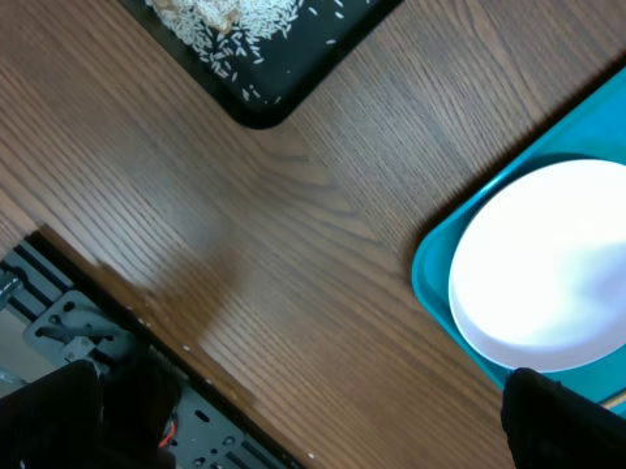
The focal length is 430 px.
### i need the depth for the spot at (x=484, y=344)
Close to 367 mm.

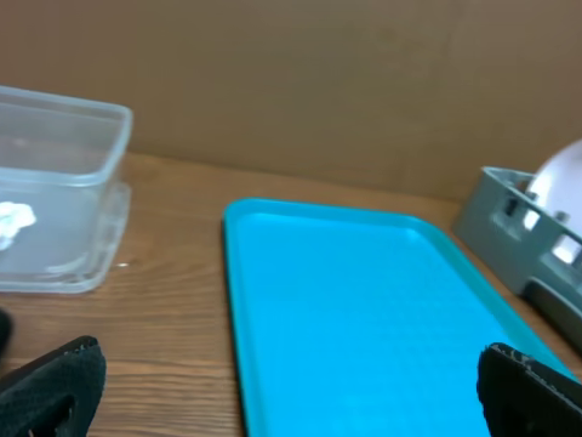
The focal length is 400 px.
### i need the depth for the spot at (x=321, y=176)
Close to 652 mm.

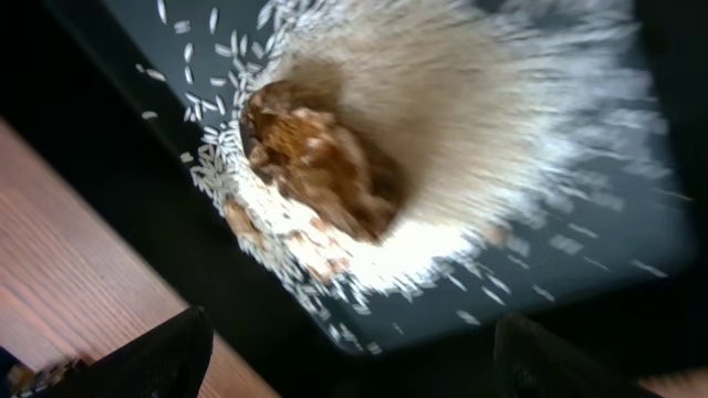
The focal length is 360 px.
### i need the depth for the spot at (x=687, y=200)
Close to 128 mm.

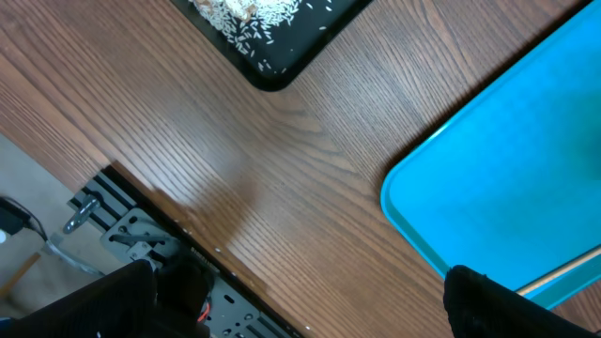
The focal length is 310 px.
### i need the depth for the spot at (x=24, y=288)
Close to 1405 mm.

